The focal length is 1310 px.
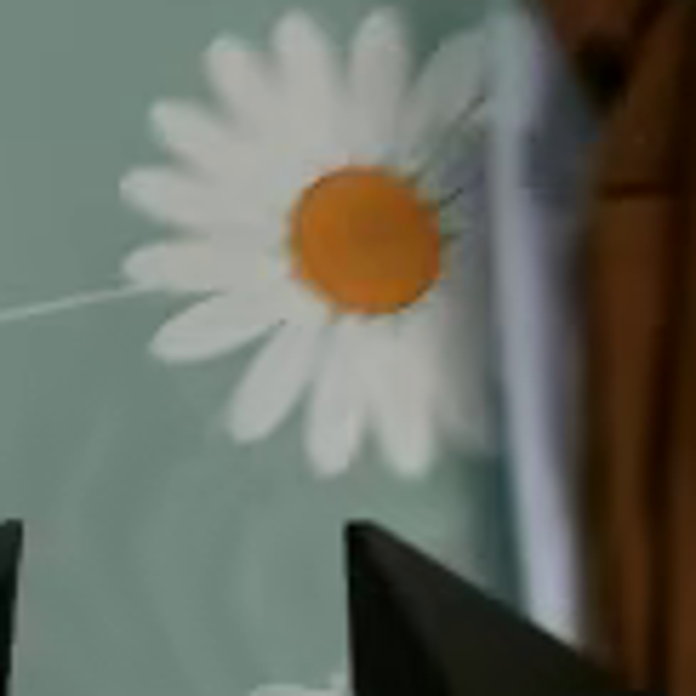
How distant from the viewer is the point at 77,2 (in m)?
0.33

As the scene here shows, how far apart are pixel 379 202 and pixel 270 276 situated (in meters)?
0.04

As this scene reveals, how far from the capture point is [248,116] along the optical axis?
1.115 feet

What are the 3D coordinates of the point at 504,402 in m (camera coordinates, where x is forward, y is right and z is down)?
(0.359, 0.041, 0.014)

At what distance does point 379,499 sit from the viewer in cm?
35.7

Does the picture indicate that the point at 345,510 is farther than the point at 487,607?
Yes

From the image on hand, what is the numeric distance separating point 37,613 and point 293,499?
0.07m

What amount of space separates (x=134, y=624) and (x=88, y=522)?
0.100 feet

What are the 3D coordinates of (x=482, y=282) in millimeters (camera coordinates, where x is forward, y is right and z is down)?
(356, 35, -18)

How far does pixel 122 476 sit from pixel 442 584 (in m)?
0.19

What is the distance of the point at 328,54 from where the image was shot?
0.34m

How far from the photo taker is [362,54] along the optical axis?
1.127ft

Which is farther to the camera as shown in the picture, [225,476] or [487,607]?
[225,476]

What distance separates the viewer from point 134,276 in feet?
1.11

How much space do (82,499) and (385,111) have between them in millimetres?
130

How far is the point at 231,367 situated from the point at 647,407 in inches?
4.14

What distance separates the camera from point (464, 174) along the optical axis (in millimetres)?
351

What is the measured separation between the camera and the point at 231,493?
0.35m

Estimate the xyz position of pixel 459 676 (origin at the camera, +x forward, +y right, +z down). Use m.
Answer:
(0.149, 0.012, 0.036)

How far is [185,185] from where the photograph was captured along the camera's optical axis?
0.34 meters
